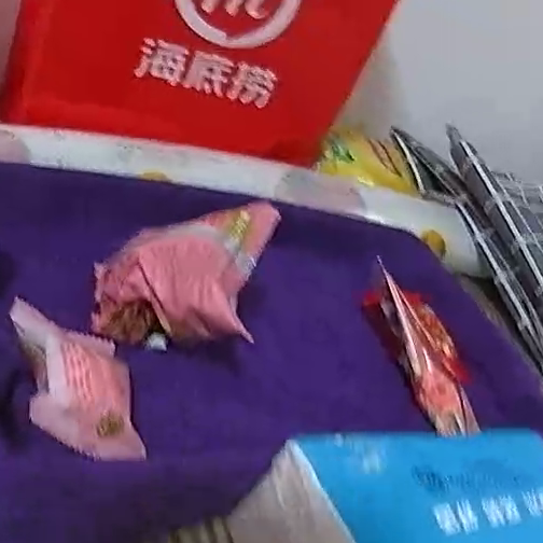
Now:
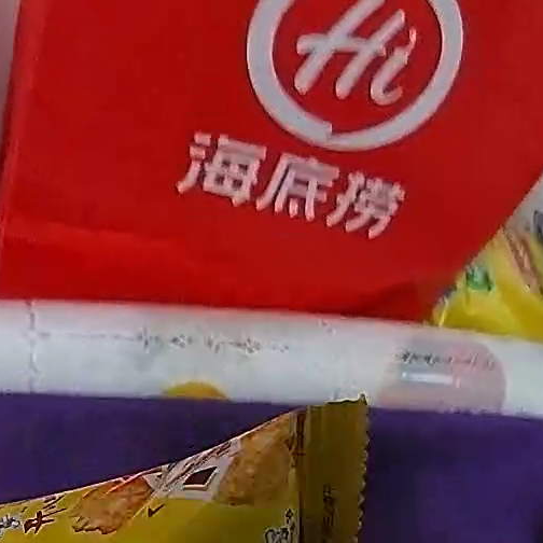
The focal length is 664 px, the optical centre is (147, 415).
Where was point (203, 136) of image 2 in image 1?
[149, 40]
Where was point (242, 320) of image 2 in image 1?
[180, 146]
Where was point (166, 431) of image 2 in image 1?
[145, 197]
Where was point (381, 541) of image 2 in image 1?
[288, 280]
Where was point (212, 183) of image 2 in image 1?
[156, 71]
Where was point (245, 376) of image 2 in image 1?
[185, 172]
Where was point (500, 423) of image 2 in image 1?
[370, 225]
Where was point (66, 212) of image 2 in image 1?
[67, 89]
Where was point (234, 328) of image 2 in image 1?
[176, 148]
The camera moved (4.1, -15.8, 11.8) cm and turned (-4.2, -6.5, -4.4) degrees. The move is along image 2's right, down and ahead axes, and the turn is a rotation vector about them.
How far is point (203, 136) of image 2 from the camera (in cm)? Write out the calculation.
Same point in image 1: (149, 40)
Lens distortion: too large to triangulate
Depth ≈ 23.2 cm
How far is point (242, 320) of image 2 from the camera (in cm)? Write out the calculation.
Same point in image 1: (180, 146)
Lens distortion: too large to triangulate
Depth ≈ 25.9 cm
